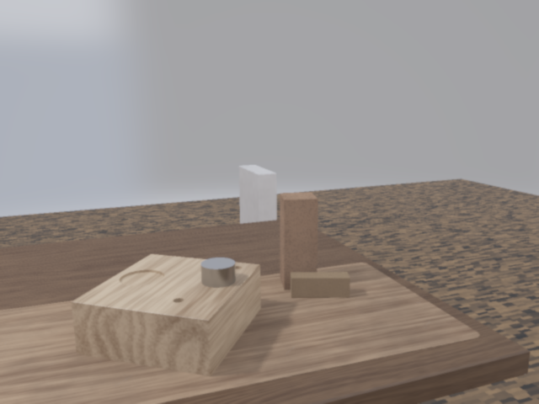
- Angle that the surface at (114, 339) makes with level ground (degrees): 90
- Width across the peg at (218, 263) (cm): 3.8
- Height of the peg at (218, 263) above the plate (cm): 2.1
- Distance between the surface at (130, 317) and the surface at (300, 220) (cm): 25.8
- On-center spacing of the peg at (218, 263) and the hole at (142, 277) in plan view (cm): 8.9
